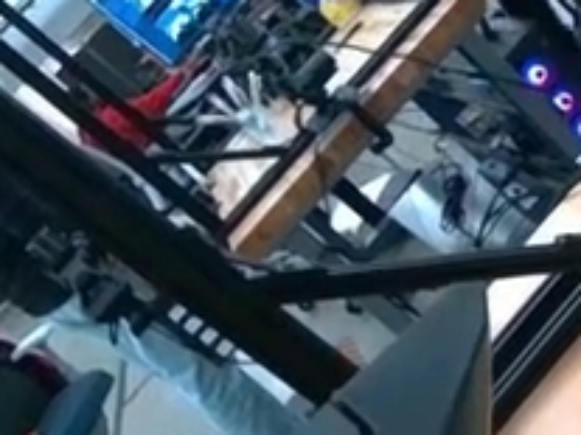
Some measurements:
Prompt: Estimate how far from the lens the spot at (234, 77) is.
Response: The camera sees the spot at (234, 77) at a depth of 254.2 centimetres.

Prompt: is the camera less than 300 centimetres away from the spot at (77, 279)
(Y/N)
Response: Y

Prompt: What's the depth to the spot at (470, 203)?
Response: The range from the camera to the spot at (470, 203) is 274.2 centimetres.

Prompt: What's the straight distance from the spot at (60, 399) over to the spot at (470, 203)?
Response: As the crow flies, the spot at (60, 399) to the spot at (470, 203) is 188.8 centimetres.

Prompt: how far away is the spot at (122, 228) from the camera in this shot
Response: In this image, the depth of the spot at (122, 228) is roughly 64.8 centimetres.

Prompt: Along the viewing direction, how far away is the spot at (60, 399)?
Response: Measured from the camera, the spot at (60, 399) is 378.1 centimetres away.

